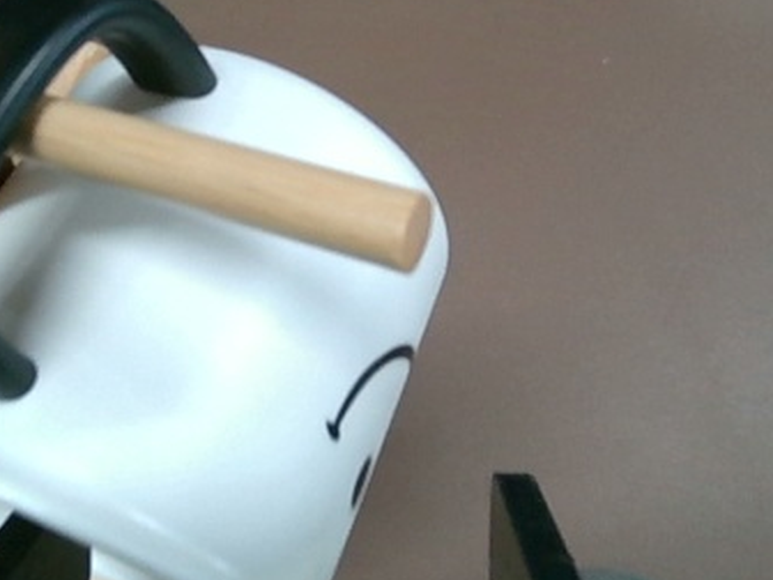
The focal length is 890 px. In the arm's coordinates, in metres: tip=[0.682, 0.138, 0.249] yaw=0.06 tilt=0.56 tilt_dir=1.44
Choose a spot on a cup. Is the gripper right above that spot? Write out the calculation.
Cup: at (173, 397)
Going straight down, the gripper lands at: (287, 535)
Gap right in the picture ~ -0.018 m
Gap up in the picture ~ 0.015 m
Picture right, in the arm's axes = (cos(yaw), sin(yaw)) = (cos(0.06), sin(0.06)) = (0.998, 0.060)
Picture up, in the arm's axes = (-sin(yaw), cos(yaw)) = (-0.060, 0.998)
Move = gap right * picture right + gap up * picture up = -0.018 * (0.998, 0.060) + 0.015 * (-0.060, 0.998) = (-0.019, 0.014) m
Target = tip + move = (0.682, 0.138) + (-0.019, 0.014) = (0.663, 0.152) m
Length of the move = sqrt((-0.019)**2 + 0.014**2) = 0.024 m
Lined up (within 0.02 m)? 0.024 >= 0.02, so no
